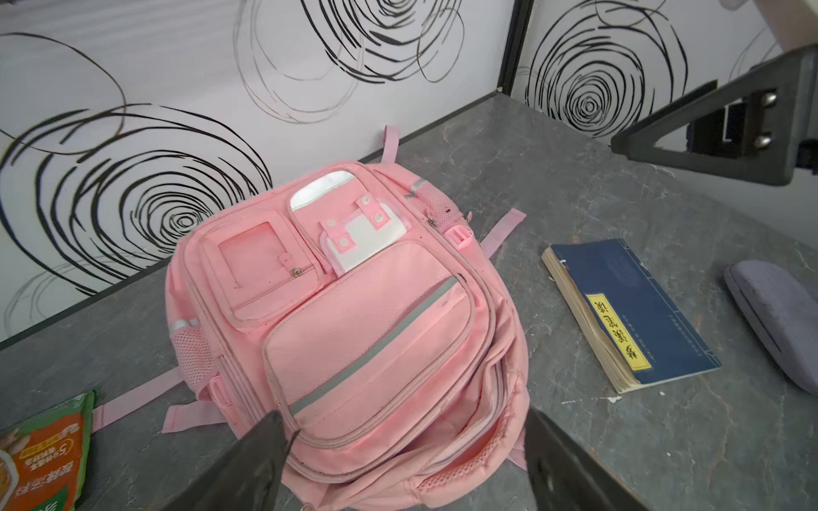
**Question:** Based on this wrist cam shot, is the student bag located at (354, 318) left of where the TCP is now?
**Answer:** yes

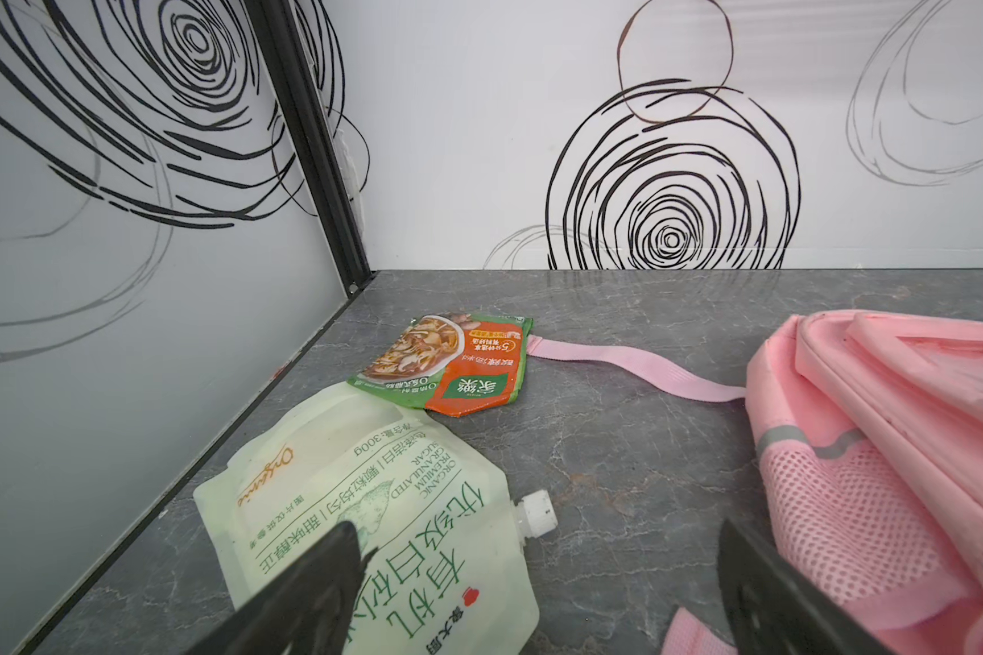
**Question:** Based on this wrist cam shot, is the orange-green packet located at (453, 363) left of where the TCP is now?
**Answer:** yes

